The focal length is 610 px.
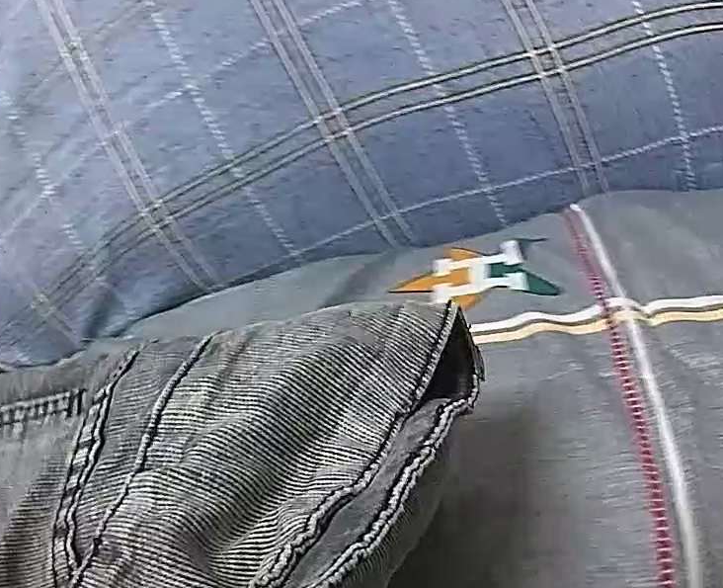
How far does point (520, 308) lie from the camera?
32.9 centimetres

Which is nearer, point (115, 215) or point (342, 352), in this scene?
point (342, 352)

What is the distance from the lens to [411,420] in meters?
0.155

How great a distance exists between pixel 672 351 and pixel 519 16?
0.251m

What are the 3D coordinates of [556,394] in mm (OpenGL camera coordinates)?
(90, -41, -266)

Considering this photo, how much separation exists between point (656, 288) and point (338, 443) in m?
0.226

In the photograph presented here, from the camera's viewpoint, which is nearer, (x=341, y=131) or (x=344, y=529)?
(x=344, y=529)

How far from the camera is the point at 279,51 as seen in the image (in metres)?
0.419

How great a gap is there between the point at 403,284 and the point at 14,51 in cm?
38.4

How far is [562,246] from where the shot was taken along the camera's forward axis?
0.368 m

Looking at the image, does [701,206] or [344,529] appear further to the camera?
[701,206]

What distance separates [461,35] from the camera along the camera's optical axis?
0.397 m

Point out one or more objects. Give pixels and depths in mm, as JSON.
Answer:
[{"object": "pants", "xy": [238, 450], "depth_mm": 148}, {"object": "pillow", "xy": [387, 35], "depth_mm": 405}]

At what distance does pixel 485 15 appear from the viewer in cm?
39.0

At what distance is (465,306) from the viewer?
34.9 centimetres

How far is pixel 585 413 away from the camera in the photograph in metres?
0.252

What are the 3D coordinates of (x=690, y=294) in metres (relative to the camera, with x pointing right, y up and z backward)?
(0.172, 0.010, -0.286)

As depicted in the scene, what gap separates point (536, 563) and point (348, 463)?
11.1 cm
